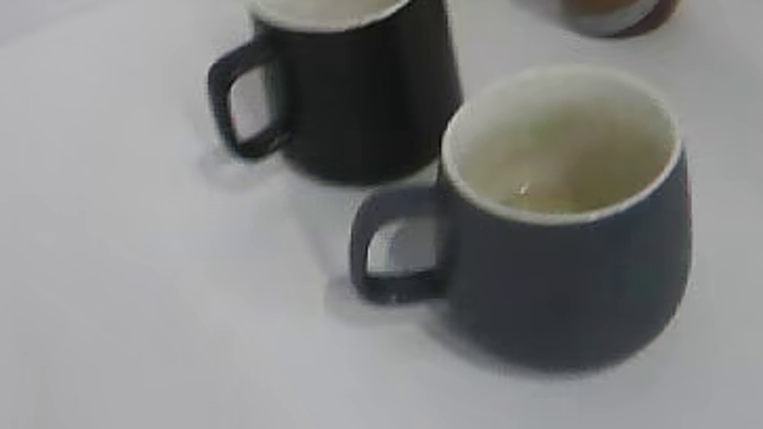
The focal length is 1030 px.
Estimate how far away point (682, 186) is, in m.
0.342
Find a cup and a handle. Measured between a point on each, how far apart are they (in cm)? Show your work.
Cup: at (597, 291), depth ≈ 34.4 cm
Handle: at (387, 207), depth ≈ 36.7 cm
Difference in the image plane ≈ 7.3 cm
Depth difference = 36.7 - 34.4 = 2.3 cm
Distance = √(difference in the image plane² + depth difference²) = √(7.3² + 2.3²) = 7.7 cm
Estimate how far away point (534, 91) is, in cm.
37.8
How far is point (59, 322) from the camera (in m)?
0.448
